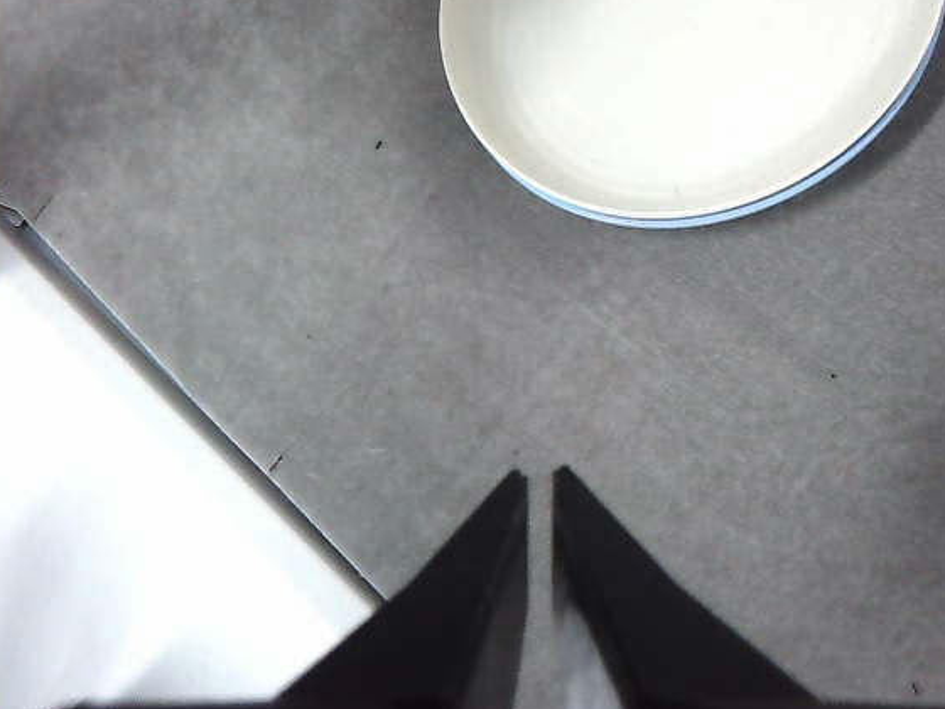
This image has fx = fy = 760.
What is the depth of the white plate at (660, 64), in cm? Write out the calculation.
Actual span ≈ 19.1 cm
Opposite edges: (446, 66), (922, 66)
Span in pixels = 922 − 446 = 476 px
Distance = focal length × actual span / span in pixels = 760 × 19.1 / 476 = 30.5 cm
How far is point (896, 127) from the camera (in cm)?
30.0
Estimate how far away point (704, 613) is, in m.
0.08
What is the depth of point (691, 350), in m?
0.30
